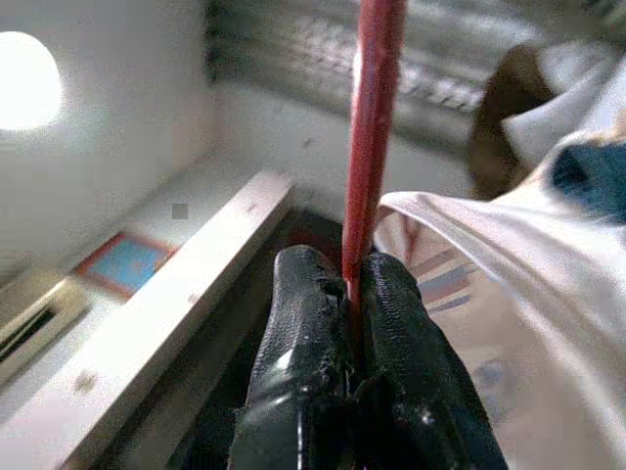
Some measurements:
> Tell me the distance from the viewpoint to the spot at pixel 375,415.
around 2.4 in
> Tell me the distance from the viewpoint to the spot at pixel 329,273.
around 3.0 in
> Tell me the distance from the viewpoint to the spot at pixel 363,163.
around 3.0 in
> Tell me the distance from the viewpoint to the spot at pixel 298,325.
around 2.6 in
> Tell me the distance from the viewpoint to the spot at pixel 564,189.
around 12.2 in
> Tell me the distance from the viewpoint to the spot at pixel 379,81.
around 2.6 in
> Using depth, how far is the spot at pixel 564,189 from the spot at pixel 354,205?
around 11.7 in
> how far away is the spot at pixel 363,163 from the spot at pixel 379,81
around 0.6 in
